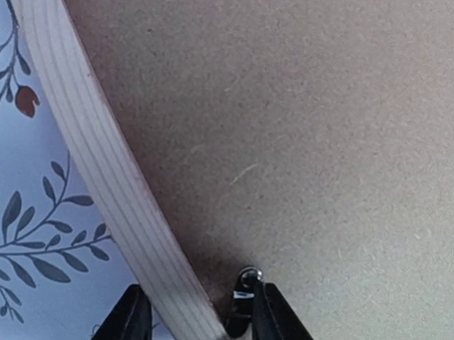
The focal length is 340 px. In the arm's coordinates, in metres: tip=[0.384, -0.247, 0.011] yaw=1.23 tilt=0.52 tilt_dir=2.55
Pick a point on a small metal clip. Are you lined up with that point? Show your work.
Small metal clip: pixel (243, 296)
Spot straight below the gripper: (201, 299)
Offset right in the image ≈ 0.014 m
Offset up in the image ≈ 0.000 m
Image right, in the arm's axes = (cos(yaw), sin(yaw)) = (cos(1.23), sin(1.23)) = (0.334, 0.942)
Image up, in the arm's axes = (-sin(yaw), cos(yaw)) = (-0.942, 0.334)
Move = offset right · image right + offset up · image up = 0.014 · (0.334, 0.942) + 0.000 · (-0.942, 0.334) = (0.005, 0.013) m
Target = tip + move = (0.384, -0.247) + (0.005, 0.013) = (0.389, -0.234) m
Distance to move = √(0.005² + 0.013²) = 0.014 m
Lined up (within 0.02 m)? 0.014 < 0.02, so yes
